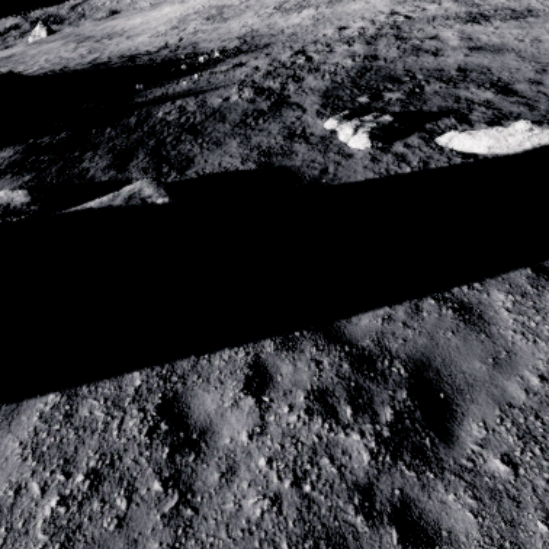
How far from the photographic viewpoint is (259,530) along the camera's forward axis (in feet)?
13.4

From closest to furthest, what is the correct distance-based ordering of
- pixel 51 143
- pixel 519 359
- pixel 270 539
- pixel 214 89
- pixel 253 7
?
1. pixel 270 539
2. pixel 519 359
3. pixel 51 143
4. pixel 214 89
5. pixel 253 7

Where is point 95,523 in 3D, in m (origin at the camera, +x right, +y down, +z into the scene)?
(-1.68, 2.34, 4.41)

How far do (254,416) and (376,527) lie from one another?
1.72 meters

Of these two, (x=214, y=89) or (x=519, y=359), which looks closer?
(x=519, y=359)

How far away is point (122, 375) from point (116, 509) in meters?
1.82

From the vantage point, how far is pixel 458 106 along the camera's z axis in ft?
39.7

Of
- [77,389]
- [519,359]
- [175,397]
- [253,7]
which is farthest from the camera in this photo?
[253,7]

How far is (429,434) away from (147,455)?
291cm

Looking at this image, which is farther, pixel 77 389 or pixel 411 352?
pixel 77 389

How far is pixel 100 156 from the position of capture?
544 inches

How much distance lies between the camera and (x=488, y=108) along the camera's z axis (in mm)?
11626

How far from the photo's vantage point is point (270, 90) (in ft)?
56.2

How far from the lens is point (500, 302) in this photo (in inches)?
229

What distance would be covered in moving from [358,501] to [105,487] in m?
2.52

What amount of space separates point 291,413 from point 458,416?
5.68ft

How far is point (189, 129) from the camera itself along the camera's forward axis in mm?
14828

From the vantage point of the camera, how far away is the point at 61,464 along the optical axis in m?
5.03

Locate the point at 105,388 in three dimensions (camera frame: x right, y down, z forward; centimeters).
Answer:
(-209, 141, 584)

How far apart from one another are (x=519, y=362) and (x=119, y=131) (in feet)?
47.6

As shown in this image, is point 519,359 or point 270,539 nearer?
point 270,539

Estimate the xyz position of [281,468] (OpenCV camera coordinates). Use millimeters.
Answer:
(72, 1899, 4527)

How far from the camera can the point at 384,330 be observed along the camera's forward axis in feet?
19.0
